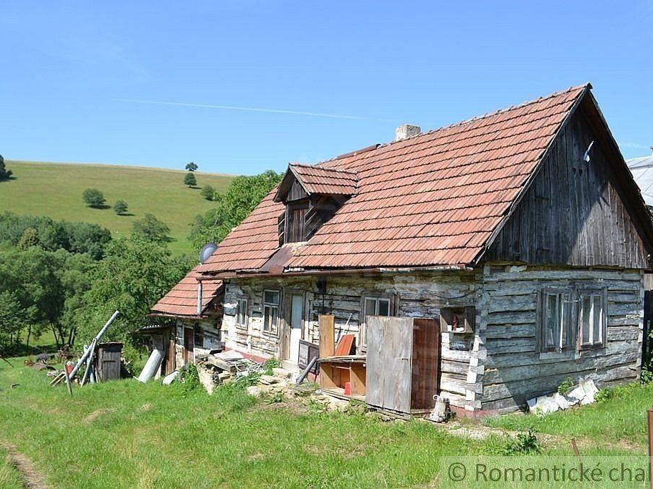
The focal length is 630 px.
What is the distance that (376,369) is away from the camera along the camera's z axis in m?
11.6

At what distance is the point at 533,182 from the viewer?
1197 cm

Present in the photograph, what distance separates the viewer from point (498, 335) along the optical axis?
11.3 meters

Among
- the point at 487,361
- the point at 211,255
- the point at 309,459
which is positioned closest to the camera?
the point at 309,459

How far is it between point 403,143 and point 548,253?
6.36 meters

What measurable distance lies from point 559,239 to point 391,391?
4509mm

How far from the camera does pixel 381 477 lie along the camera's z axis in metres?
8.02

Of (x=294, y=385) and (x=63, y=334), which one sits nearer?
(x=294, y=385)

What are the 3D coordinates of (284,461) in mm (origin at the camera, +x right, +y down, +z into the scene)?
(-621, 3193, 9329)

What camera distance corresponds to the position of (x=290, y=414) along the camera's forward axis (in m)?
12.0

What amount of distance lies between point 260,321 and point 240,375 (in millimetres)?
1963

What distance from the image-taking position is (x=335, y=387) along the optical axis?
13.6 meters

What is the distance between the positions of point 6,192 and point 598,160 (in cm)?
7779

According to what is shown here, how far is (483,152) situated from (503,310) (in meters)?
3.81

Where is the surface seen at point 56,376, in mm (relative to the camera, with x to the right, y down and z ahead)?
(-10014, 4888, 23633)

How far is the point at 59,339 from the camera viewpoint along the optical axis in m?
49.7

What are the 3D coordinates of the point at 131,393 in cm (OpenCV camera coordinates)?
(-574, 439, 1875)

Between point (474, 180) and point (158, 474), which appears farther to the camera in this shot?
point (474, 180)

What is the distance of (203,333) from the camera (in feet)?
69.7

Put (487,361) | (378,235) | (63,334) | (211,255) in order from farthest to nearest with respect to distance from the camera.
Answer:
(63,334)
(211,255)
(378,235)
(487,361)

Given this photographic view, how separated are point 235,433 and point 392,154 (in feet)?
29.2

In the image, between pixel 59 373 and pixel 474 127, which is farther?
pixel 59 373

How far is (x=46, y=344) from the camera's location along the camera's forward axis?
4863 centimetres
